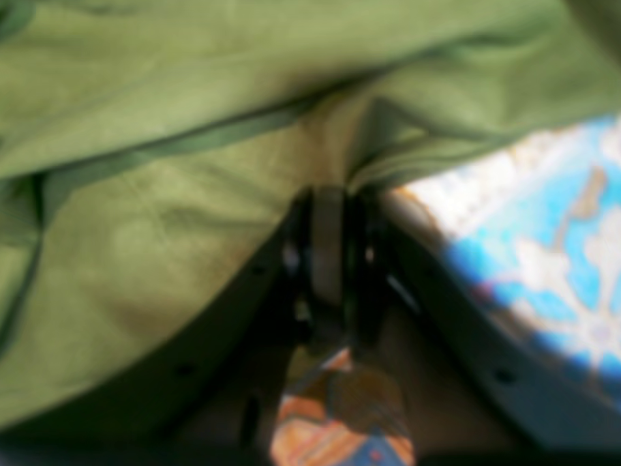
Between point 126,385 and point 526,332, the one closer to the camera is point 126,385.
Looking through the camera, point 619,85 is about 83 mm away.
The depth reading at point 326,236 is 90 mm.
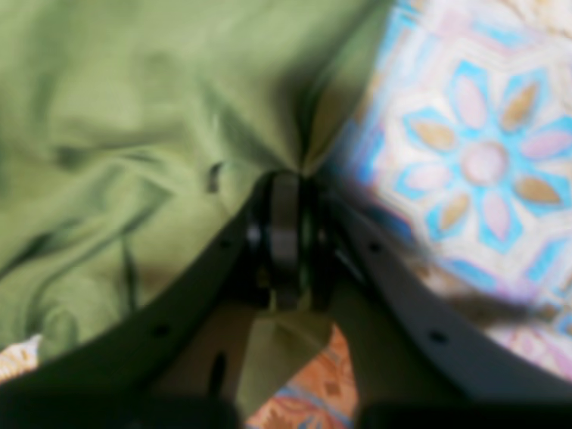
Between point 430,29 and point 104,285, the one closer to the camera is point 430,29.
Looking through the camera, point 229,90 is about 118 mm away.
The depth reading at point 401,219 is 135 mm.
